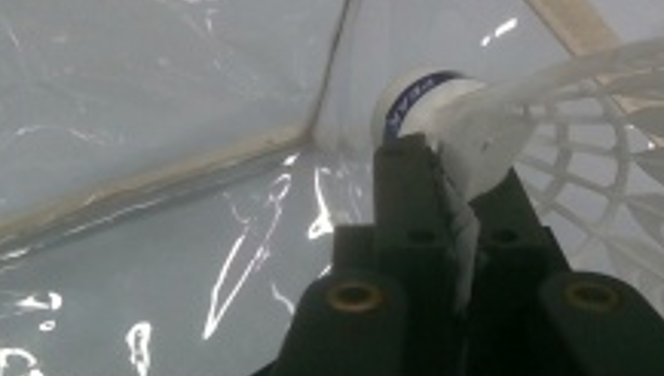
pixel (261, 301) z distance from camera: 30 centimeters.
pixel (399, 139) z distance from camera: 13 centimeters.
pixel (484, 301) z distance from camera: 8 centimeters.
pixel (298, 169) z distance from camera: 32 centimeters.
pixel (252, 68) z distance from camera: 33 centimeters.
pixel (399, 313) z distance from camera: 7 centimeters.
